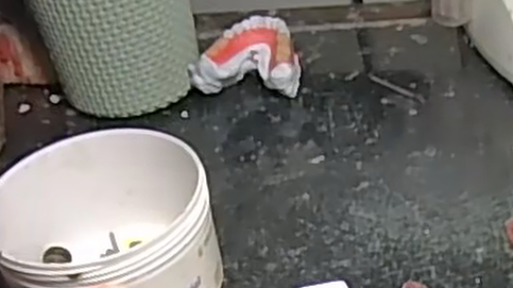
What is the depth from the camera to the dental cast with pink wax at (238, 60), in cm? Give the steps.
Edge pixels: (189, 69), (301, 69)
Real span across the line of sight ~ 7.1 cm
Span in the image = 301 - 189 = 112 px
Focal length ~ 800 px
Distance from the camera = focal length * real span / span in the image = 800 * 7.1 / 112 = 50.7 cm
